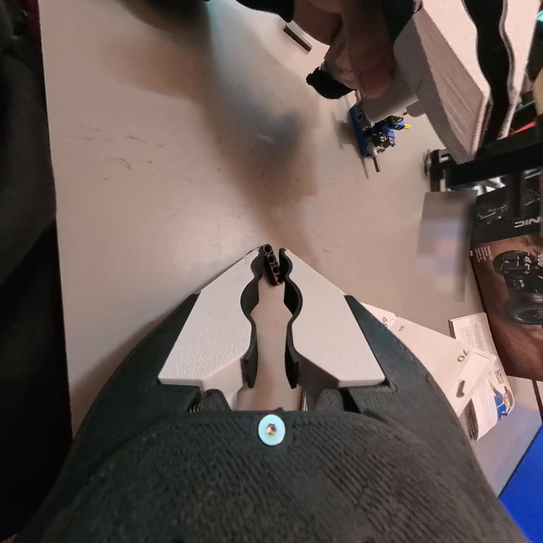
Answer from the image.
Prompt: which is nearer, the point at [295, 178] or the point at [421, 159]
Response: The point at [295, 178] is nearer.

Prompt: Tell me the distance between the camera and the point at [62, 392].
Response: I'd estimate 10.8cm.

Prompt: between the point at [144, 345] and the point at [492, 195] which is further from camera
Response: It would be the point at [492, 195].

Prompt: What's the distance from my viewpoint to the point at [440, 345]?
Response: Roughly 14.0cm from the viewpoint.

